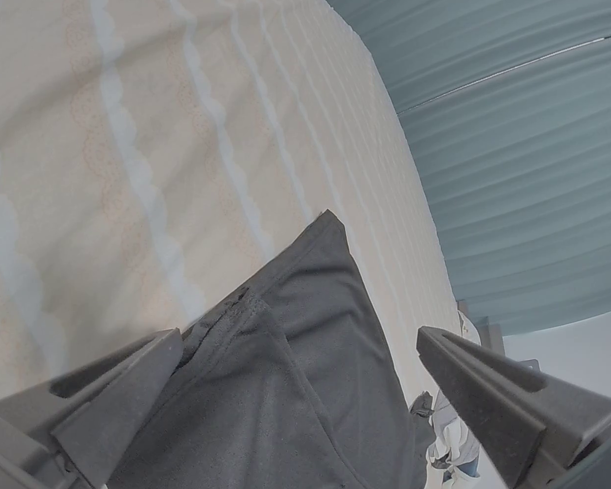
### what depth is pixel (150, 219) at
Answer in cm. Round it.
about 13 cm

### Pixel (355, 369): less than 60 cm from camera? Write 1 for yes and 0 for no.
1

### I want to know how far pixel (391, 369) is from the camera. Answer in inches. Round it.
about 14 in

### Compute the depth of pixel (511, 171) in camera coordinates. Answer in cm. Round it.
about 122 cm

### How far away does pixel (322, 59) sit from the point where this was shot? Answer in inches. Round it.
about 17 in

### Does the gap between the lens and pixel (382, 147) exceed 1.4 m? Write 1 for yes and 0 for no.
0

